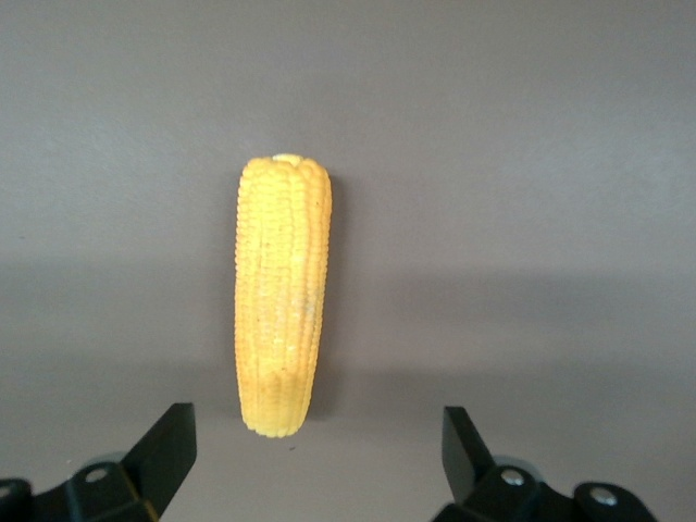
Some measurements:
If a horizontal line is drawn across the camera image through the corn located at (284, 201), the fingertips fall below it.
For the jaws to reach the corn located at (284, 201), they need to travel 2.2 cm to the left, 8.4 cm up and 5.5 cm forward.
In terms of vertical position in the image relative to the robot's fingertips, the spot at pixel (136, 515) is further down.
